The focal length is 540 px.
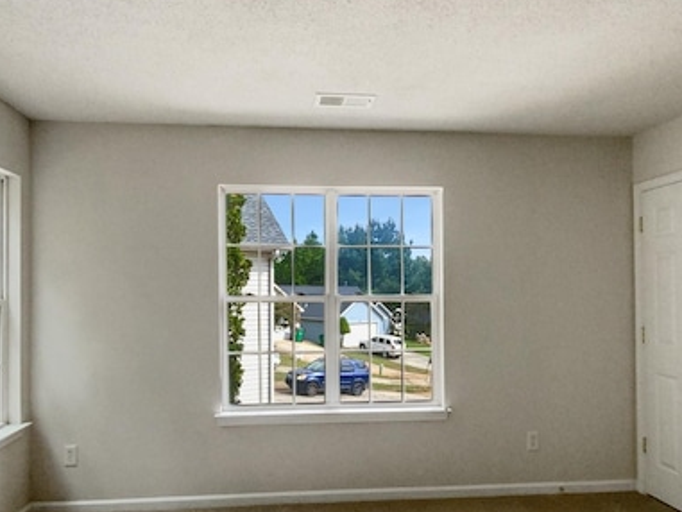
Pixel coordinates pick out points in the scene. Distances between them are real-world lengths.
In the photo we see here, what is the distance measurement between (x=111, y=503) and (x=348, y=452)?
1531mm

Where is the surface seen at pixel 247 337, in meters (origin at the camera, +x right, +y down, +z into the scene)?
(-0.62, 0.55, 3.49)

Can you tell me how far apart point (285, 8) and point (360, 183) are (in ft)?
5.16

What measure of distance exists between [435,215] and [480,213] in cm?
29

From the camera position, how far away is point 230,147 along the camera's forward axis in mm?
3519

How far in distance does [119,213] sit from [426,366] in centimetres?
224

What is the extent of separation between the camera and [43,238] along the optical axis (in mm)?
3289

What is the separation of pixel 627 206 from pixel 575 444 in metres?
1.66

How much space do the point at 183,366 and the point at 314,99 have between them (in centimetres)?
179

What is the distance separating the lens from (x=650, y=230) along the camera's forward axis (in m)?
3.62

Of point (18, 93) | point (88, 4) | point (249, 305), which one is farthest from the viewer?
point (249, 305)

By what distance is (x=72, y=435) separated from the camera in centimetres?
320

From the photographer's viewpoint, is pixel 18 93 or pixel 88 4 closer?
pixel 88 4

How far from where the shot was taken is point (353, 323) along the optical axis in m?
3.62

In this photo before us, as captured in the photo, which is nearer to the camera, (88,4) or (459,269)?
(88,4)

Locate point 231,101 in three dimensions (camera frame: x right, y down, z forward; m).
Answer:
(-0.61, -0.85, 3.10)

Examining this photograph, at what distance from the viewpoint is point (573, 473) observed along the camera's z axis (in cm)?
357

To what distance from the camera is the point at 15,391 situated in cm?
307

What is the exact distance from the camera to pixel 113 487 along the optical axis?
320 cm

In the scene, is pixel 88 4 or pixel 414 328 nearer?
pixel 88 4

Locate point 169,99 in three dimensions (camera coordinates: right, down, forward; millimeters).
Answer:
(-954, -847, 3052)

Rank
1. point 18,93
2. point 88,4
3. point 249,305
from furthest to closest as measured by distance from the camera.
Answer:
point 249,305 → point 18,93 → point 88,4

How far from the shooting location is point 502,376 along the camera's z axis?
358 cm
